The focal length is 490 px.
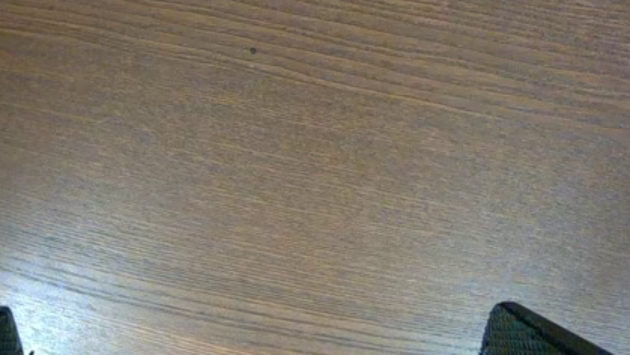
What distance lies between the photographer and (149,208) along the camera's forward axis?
0.979ft

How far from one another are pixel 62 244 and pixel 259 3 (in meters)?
0.200

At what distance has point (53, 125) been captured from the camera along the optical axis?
0.947 feet

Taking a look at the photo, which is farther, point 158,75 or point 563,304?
point 563,304

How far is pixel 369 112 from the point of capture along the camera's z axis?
278 mm

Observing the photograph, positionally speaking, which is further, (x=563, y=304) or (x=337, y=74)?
(x=563, y=304)

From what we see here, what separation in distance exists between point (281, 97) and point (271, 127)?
1.8cm

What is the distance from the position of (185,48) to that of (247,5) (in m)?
0.044

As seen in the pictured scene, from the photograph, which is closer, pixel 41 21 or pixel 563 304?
pixel 41 21

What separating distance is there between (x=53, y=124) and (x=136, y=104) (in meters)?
0.057

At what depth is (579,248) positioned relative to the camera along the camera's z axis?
291mm

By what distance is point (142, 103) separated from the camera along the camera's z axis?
0.283 metres

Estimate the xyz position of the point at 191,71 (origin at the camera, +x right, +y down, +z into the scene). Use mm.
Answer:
(-72, -62, 277)

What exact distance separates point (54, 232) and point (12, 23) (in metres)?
0.135

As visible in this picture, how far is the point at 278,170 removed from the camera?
0.946 feet

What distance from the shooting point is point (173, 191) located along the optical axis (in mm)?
295

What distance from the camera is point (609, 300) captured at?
29.7 cm

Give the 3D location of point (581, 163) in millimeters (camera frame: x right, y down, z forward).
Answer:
(142, -8, 280)

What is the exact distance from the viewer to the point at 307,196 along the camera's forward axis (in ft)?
0.956

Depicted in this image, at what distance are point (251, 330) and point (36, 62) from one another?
216 millimetres

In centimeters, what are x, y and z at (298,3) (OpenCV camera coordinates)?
(-1.0, -9.6, 26.6)
